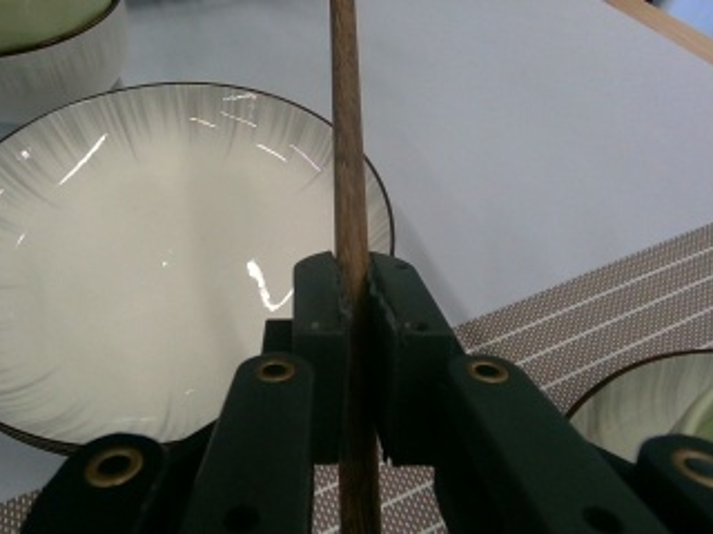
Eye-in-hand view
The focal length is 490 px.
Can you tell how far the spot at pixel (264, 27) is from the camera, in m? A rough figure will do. ~0.35 metres.
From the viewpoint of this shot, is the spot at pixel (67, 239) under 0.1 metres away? No.
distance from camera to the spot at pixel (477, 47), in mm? ~363 millimetres.
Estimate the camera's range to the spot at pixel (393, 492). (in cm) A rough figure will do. ~17 centimetres.
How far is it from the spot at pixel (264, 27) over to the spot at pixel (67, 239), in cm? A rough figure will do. ~23 centimetres.
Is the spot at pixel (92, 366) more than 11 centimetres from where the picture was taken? Yes.
